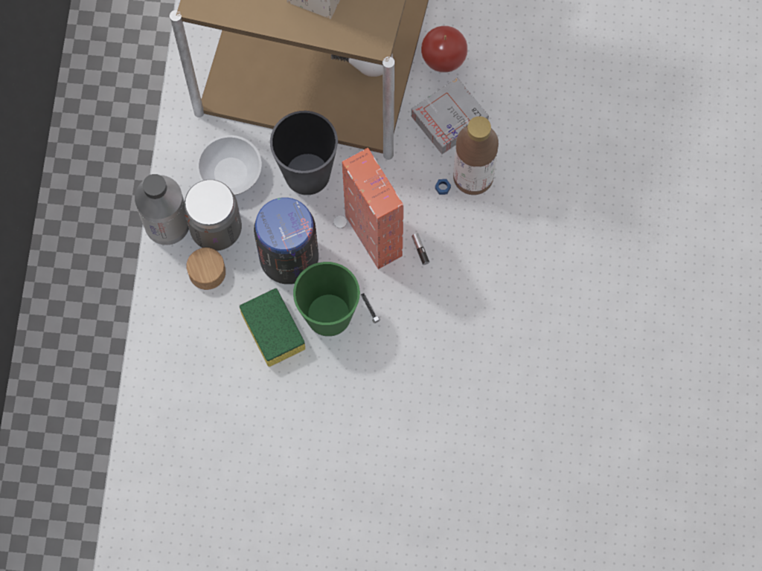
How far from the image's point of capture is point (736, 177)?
2.43 metres

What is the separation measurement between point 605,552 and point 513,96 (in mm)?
648

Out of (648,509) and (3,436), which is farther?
(3,436)

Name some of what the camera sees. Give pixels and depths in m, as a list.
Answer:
- cup (327, 297): 2.369 m

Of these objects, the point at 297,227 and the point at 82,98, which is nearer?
the point at 297,227

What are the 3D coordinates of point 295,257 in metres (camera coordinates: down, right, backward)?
(-0.036, -0.110, -2.280)

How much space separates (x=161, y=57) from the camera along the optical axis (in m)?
3.27

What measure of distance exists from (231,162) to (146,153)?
31.94 inches

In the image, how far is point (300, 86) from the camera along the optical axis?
2.46m

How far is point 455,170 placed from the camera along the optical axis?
2.39 m

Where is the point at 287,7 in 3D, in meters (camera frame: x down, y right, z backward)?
(-0.344, -0.116, -2.189)

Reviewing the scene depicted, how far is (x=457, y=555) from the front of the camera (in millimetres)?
2262

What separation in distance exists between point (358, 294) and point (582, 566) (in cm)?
45.0

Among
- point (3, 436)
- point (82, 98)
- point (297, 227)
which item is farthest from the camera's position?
point (82, 98)

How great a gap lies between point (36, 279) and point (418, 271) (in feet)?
3.27

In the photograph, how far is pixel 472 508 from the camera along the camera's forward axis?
7.484 feet

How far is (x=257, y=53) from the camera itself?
97.48 inches

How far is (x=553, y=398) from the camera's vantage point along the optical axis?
2328 millimetres
